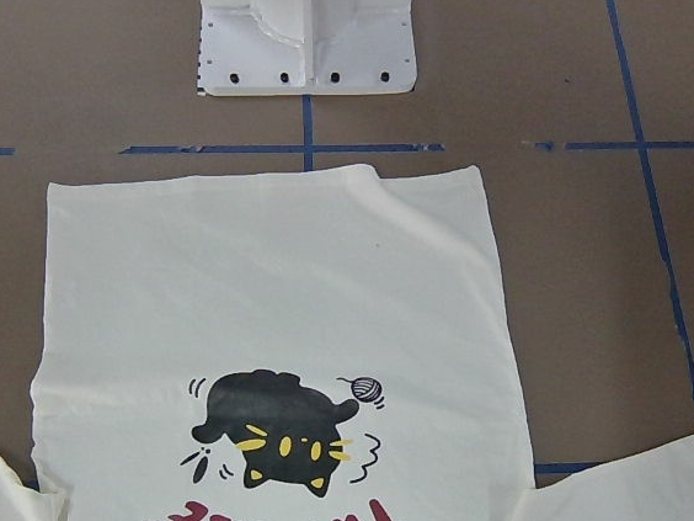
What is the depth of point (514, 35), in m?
1.089
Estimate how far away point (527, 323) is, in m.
0.918
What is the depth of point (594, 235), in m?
0.967
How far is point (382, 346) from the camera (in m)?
0.891
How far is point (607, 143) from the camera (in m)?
1.022
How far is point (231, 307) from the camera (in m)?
0.902
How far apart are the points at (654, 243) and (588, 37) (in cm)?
31.3
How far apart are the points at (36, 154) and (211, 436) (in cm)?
40.8
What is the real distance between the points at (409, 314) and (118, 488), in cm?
34.5
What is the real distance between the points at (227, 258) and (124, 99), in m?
0.260
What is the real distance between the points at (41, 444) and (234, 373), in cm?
20.0
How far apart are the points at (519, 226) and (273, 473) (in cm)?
39.9
